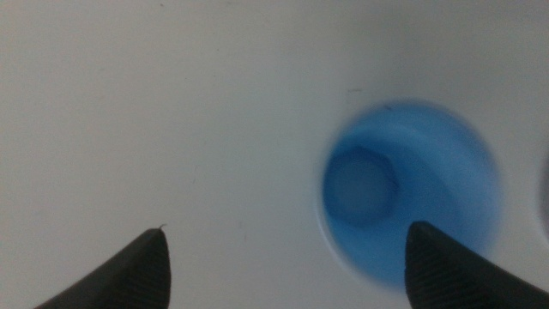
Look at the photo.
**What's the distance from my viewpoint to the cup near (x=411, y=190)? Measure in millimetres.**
225 millimetres

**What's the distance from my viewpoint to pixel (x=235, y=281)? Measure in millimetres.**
220 millimetres

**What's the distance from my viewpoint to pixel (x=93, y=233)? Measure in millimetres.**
218 millimetres

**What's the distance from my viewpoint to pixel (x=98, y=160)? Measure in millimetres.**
221 millimetres

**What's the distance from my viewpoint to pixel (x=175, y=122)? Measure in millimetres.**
224 millimetres

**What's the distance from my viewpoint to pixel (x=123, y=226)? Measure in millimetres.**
219 millimetres

